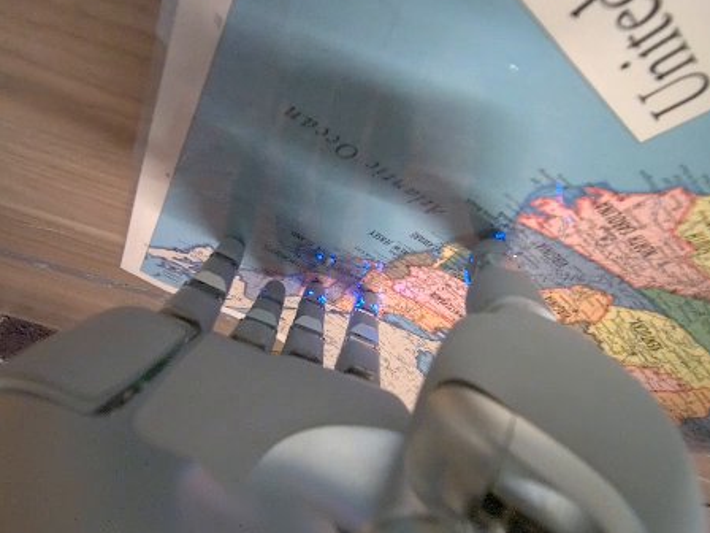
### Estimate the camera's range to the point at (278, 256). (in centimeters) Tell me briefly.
The point at (278, 256) appears at a camera distance of 16.3 cm.

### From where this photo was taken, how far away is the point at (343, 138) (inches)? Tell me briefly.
The point at (343, 138) lies at roughly 4.3 in from the camera.

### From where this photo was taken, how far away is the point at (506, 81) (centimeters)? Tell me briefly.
The point at (506, 81) sits 9.3 cm from the camera.

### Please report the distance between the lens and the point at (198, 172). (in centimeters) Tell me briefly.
In this image, the depth of the point at (198, 172) is roughly 12.9 cm.

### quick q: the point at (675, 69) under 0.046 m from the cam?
No

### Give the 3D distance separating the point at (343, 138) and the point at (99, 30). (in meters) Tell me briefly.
The distance of the point at (343, 138) from the point at (99, 30) is about 0.079 m.

